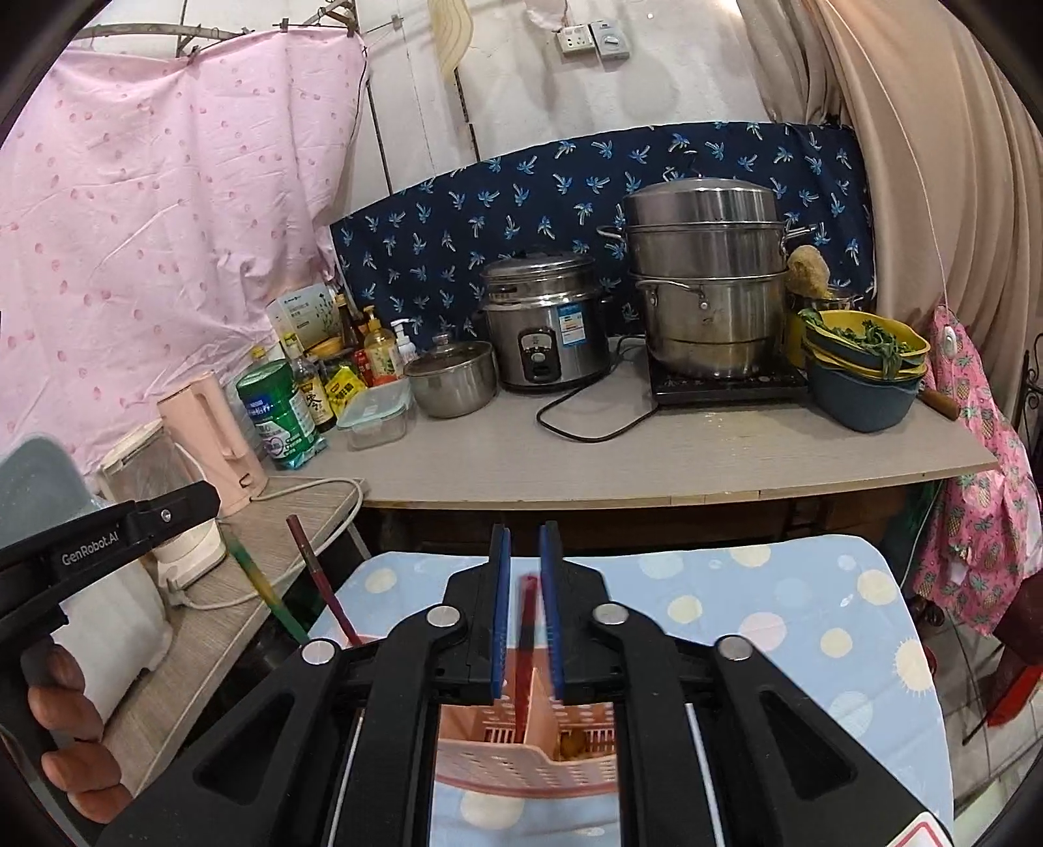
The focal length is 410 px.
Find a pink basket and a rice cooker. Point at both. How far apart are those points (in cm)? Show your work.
Pink basket: at (480, 757), depth ≈ 17.6 cm
Rice cooker: at (545, 318), depth ≈ 70.8 cm
Offset in the image plane ≈ 40.1 cm
Depth offset = 70.8 − 17.6 = 53.2 cm
Total distance = √(offset in the image plane² + depth offset²) = √(40.1² + 53.2²) = 66.6 cm
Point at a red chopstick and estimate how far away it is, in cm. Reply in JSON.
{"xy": [298, 533], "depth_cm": 21.7}
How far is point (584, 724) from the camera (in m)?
0.26
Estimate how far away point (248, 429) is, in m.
0.71
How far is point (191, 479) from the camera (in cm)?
48.2
